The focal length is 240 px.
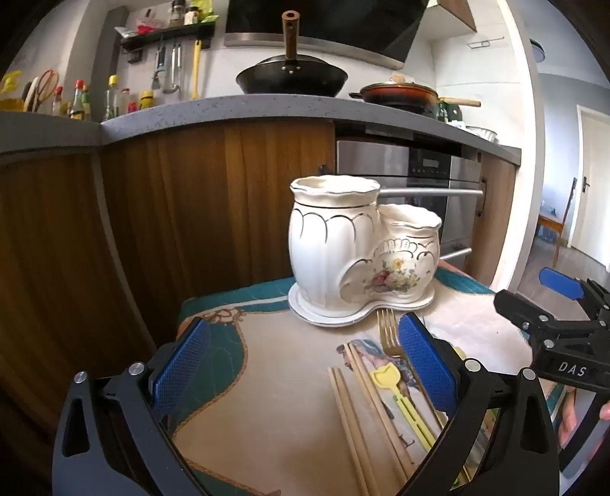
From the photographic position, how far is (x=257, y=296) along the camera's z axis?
29.6cm

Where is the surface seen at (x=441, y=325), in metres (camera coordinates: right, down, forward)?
(0.163, 0.087, 0.237)

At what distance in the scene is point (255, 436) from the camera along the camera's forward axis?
134mm

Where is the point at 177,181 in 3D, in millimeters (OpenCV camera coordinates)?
(-227, -125, 359)

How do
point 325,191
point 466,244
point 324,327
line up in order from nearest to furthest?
point 325,191, point 324,327, point 466,244

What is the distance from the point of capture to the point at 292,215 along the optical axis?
0.220 metres

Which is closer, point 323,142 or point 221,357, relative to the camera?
point 221,357

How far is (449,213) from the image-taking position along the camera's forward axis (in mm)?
633

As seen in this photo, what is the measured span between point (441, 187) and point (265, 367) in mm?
652

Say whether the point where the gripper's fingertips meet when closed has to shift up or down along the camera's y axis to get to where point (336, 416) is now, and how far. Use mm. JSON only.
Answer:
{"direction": "down", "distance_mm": 96}

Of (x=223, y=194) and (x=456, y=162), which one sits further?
(x=456, y=162)

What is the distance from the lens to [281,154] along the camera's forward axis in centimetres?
40.8

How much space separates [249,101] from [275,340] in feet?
1.179

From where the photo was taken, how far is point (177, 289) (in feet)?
1.427

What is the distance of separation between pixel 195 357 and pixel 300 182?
18.7 cm

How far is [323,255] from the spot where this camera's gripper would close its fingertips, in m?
0.078

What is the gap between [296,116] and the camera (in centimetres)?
36.3

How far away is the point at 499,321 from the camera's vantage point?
0.723ft

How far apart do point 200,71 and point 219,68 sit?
0.263 ft

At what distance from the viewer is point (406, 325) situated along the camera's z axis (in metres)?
0.101

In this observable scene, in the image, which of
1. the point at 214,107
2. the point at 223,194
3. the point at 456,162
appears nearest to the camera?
the point at 214,107

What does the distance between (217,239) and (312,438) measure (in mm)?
378

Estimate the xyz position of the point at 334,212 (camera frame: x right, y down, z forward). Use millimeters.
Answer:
(24, -33, 190)

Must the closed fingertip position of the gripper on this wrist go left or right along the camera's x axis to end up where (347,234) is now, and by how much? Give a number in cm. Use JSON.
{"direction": "right", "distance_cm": 3.5}

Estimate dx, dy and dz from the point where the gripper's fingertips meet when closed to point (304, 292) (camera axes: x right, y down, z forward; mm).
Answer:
(0, 7, 110)

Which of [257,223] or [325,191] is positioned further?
[257,223]

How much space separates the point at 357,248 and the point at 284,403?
0.145m
